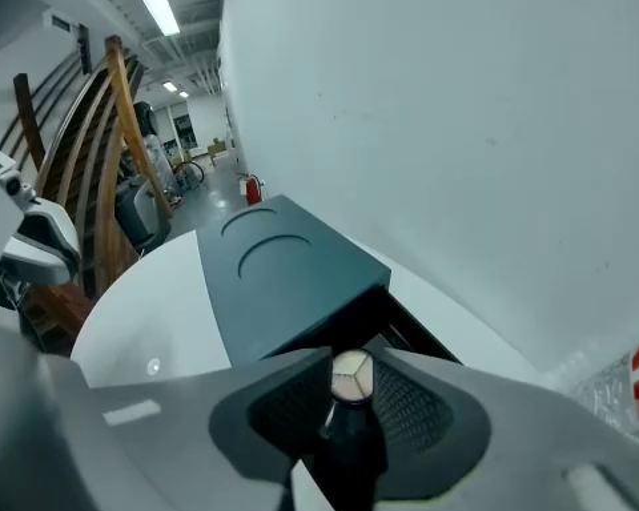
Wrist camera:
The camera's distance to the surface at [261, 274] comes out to 20 centimeters.
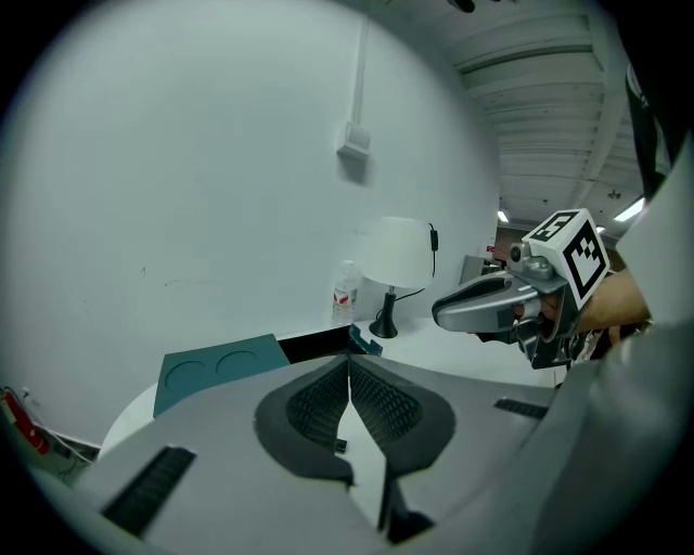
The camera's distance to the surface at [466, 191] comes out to 83 centimeters.
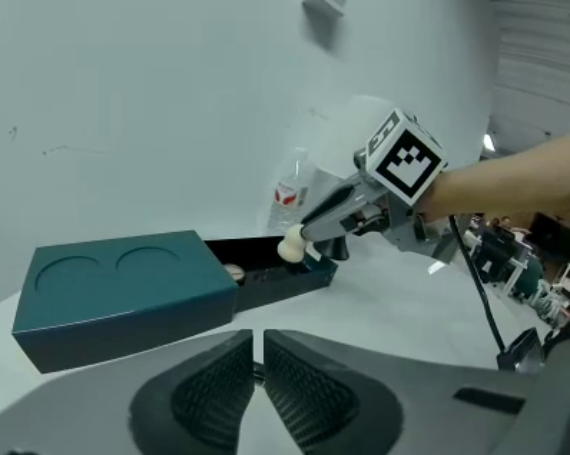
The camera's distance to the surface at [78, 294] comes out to 16 centimeters.
